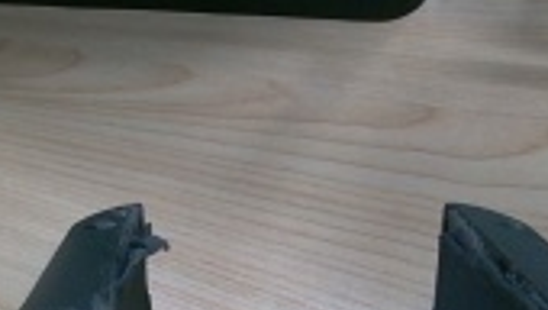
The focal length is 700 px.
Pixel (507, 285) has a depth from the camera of 8 cm.
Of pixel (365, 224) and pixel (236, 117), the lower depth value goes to pixel (365, 224).
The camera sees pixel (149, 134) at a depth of 23 cm.
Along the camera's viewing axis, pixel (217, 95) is 23 cm out.
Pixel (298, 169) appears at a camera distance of 20 cm.
